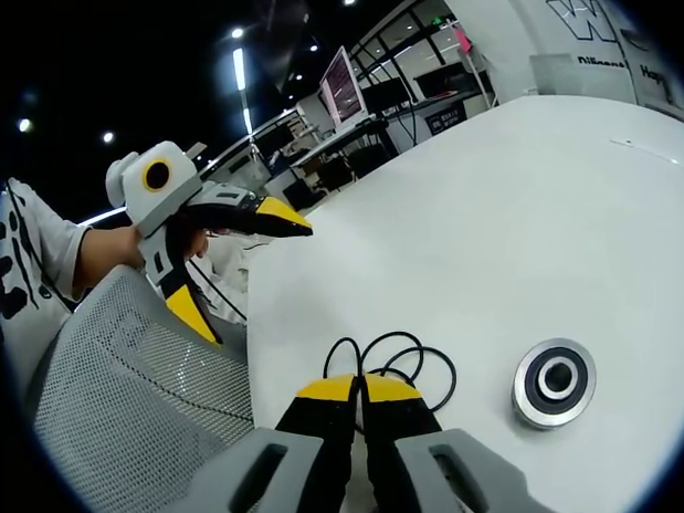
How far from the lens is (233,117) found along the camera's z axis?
354.9 cm

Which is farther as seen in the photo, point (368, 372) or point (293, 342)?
point (293, 342)

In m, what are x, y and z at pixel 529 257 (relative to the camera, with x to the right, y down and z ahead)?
(0.132, -0.001, 0.126)

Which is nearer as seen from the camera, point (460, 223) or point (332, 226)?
point (460, 223)

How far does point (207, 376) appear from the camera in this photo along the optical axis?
0.186 m

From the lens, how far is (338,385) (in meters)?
0.086

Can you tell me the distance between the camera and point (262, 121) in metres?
3.980

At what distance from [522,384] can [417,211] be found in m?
0.223

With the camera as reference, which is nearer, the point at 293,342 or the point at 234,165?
the point at 293,342

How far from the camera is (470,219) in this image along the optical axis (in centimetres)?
19.6

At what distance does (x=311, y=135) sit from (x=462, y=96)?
2.849 m

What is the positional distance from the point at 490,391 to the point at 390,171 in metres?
0.431

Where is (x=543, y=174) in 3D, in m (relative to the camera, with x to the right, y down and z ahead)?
(0.228, -0.098, 0.181)

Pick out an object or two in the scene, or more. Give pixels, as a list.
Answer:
- grey mesh chair [120, 414]
- bare metal wheel [555, 380]

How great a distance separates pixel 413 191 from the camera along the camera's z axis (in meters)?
0.310

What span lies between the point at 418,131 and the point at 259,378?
6.730 ft

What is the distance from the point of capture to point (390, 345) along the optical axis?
0.142m

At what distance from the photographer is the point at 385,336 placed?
15.0 centimetres
